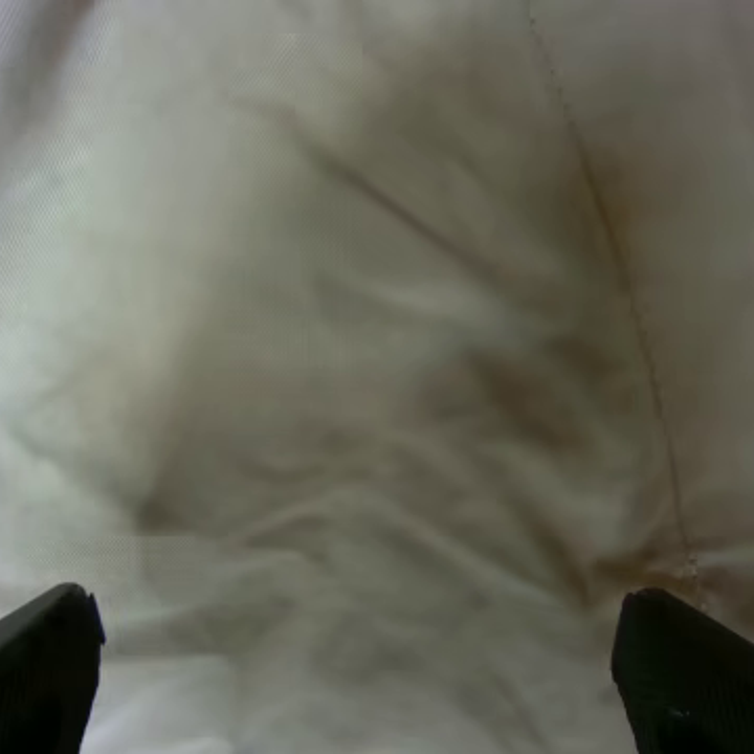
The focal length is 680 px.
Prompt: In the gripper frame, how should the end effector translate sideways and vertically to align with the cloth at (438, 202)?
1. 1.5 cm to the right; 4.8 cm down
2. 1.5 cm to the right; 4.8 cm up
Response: 2

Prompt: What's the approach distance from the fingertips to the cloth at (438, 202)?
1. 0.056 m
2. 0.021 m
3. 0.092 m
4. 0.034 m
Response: 1

